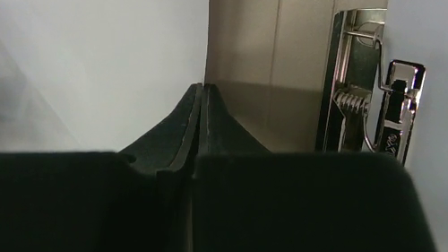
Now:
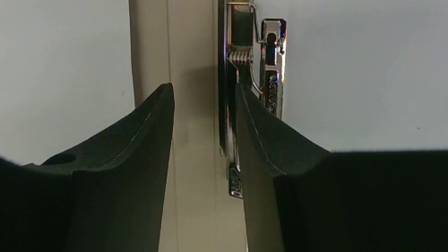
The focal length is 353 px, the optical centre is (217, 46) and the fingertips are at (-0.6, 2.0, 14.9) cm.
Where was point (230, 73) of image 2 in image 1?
[334, 120]
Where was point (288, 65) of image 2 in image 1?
[419, 127]
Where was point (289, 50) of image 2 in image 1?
[424, 107]
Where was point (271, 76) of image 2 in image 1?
[391, 136]
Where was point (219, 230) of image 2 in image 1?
out of view
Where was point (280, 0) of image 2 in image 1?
[425, 39]
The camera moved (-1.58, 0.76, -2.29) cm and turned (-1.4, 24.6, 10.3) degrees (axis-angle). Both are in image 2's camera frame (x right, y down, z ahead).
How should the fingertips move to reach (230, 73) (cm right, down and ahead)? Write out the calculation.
Same point in image 1: (334, 120)
Lens distortion: small
With the camera's turn undone = (334, 120) rotated by (1.4, -24.6, -10.3) degrees = (189, 100)
Disparity in x = 189 - 230 = -41 px
Pixels from centre = 189 - 217 = -28 px
Depth = (focal length × move right - pixels from centre × move ahead) / disparity = (353 × (-1.58) - (-28) × (-2.29)) / (-41) = (-557.74 - 64.12) / (-41) = -621.86 / (-41) = 15.2 cm
Right of the camera = (x - centre x) × depth / focal length = (230 - 217) × 15.2 / 353 = 0.6 cm
Down from the camera = (y - centre y) × depth / focal length = (73 - 46) × 15.2 / 353 = 1.2 cm
Offset = (right, down, depth) - fingertips = (0.6, 1.2, 15.2) - (-0.6, 2.0, 14.9) = (1.2, -0.8, 0.3) cm
Is that point where the fingertips would close? maybe
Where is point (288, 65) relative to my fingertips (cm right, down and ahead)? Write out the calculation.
Same point in image 1: (419, 127)
Lens distortion: small
With the camera's turn undone = (419, 127) rotated by (1.4, -24.6, -10.3) degrees = (258, 88)
Disparity in x = 258 - 288 = -30 px
Pixels from centre = 258 - 217 = 41 px
Depth = (focal length × move right - pixels from centre × move ahead) / disparity = (353 × (-1.58) - 41 × (-2.29)) / (-30) = (-557.74 - (-93.89)) / (-30) = -463.85 / (-30) = 15.5 cm
Right of the camera = (x - centre x) × depth / focal length = (288 - 217) × 15.5 / 353 = 3.1 cm
Down from the camera = (y - centre y) × depth / focal length = (65 - 46) × 15.5 / 353 = 0.8 cm
Offset = (right, down, depth) - fingertips = (3.1, 0.8, 15.5) - (-0.6, 2.0, 14.9) = (3.7, -1.2, 0.6) cm
Is that point where the fingertips would close? maybe
